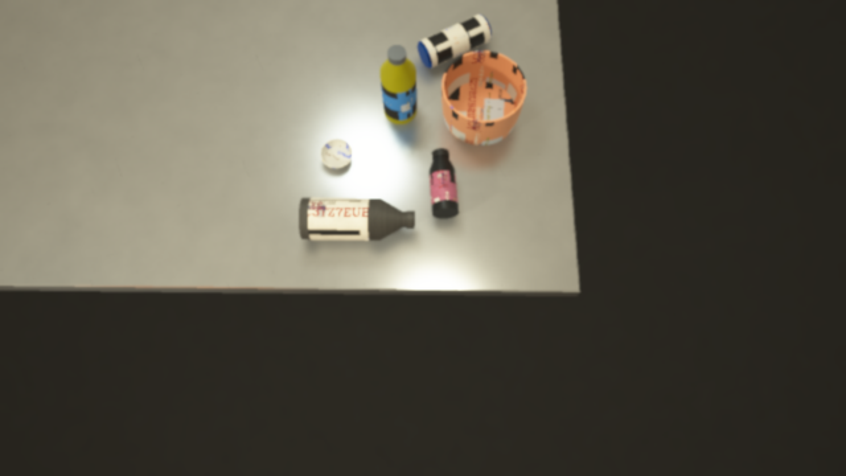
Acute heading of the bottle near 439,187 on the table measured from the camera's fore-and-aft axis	3 degrees
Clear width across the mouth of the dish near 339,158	5 centimeters
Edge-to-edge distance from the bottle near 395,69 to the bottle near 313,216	17 centimeters
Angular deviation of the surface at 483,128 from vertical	1 degree
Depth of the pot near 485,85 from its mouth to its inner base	8 centimeters
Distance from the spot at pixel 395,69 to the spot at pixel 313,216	27 centimeters
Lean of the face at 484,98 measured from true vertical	90 degrees
